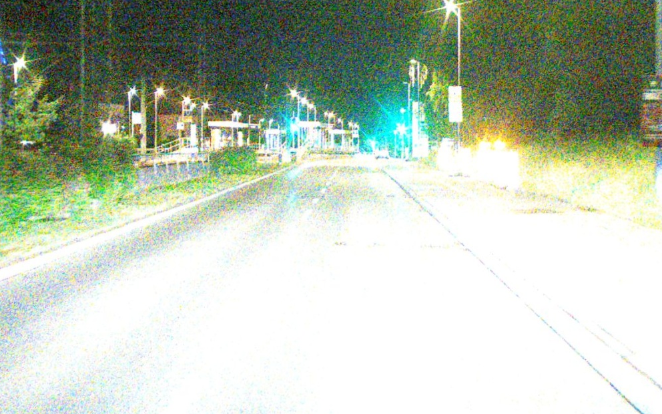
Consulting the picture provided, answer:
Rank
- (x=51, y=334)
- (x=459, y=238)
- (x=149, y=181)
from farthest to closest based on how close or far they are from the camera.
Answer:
1. (x=149, y=181)
2. (x=459, y=238)
3. (x=51, y=334)

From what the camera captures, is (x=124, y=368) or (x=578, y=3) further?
(x=578, y=3)

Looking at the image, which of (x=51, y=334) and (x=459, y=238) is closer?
(x=51, y=334)

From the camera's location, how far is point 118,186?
2074 cm

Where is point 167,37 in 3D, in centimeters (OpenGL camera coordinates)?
(-652, 645, -4290)

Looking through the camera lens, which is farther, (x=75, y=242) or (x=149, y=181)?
(x=149, y=181)

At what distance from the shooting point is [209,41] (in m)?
43.4

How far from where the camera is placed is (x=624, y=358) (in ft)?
24.4

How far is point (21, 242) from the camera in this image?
1444 centimetres

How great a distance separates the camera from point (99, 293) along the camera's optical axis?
10931 millimetres

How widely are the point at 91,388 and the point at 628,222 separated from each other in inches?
554

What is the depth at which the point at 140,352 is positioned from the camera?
8009 millimetres

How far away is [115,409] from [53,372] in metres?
1.09

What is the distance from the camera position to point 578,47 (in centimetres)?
4729

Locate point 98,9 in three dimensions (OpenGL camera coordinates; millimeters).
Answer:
(-5380, 4357, -24977)

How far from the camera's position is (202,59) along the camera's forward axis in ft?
142

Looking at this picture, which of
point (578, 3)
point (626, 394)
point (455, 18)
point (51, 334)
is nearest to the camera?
point (626, 394)

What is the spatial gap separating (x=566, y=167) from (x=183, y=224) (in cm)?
1328

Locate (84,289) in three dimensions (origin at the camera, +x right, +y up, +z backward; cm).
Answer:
(-252, -80, -1125)

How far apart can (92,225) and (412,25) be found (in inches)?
2058

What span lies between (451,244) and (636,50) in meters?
32.8

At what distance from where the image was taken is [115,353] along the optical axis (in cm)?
801

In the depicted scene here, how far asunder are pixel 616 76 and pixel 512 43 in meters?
22.7
